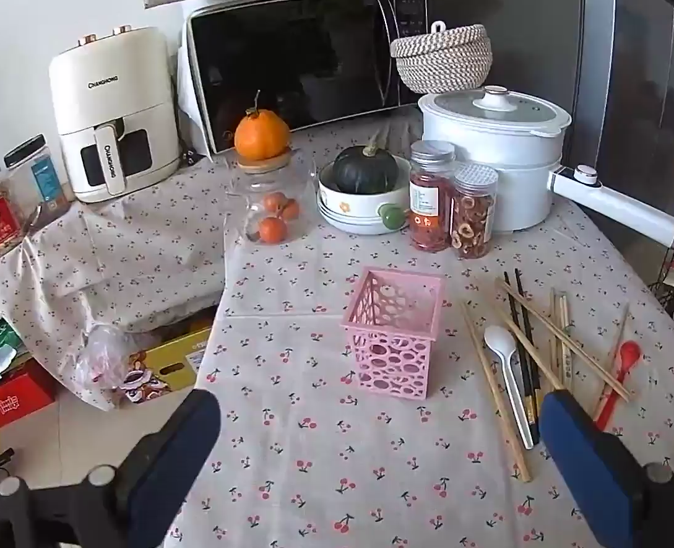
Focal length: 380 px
depth check: the holder at x=395, y=339 vs the point at x=58, y=203, which is farther
Answer:
point at x=58, y=203
depth check: the point at x=324, y=375 vs the point at x=213, y=234, which is farther
Answer:
point at x=213, y=234
depth check: the point at x=237, y=464 vs the point at x=338, y=345, which is farther
Answer:
point at x=338, y=345
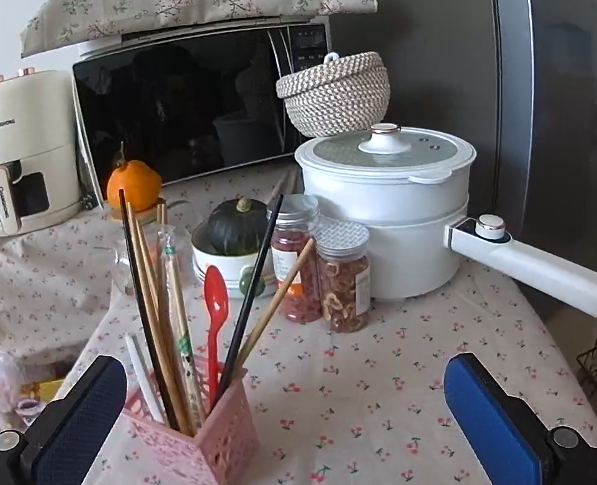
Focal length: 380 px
depth check: the red spoon at x=215, y=308 vs the white electric pot at x=386, y=215, which is farther
Answer:
white electric pot
depth check: the dark green squash at x=231, y=225 vs the pink utensil holder at x=200, y=439, which is farther
Answer:
dark green squash
depth check: the point at x=347, y=285 vs the point at x=428, y=99, which is farther
Answer:
point at x=428, y=99
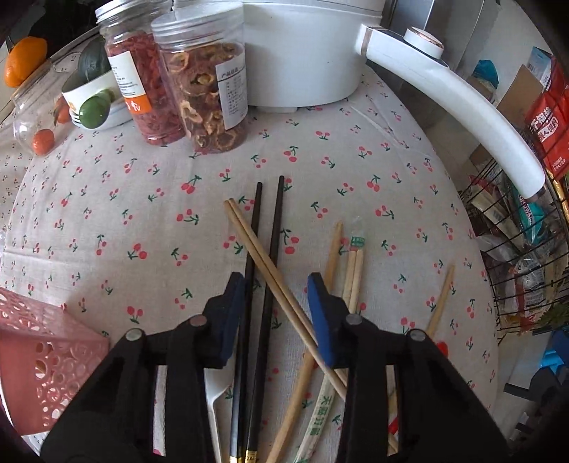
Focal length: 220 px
depth check: the white pot at x=302, y=53 vs the white spoon at x=214, y=384, which is farther
Answer:
white pot
depth check: the point at x=343, y=87 vs the point at x=244, y=90, which is farther
Answer:
point at x=343, y=87
depth check: the point at x=94, y=149 vs the point at x=235, y=315, which is farther
Answer:
point at x=94, y=149
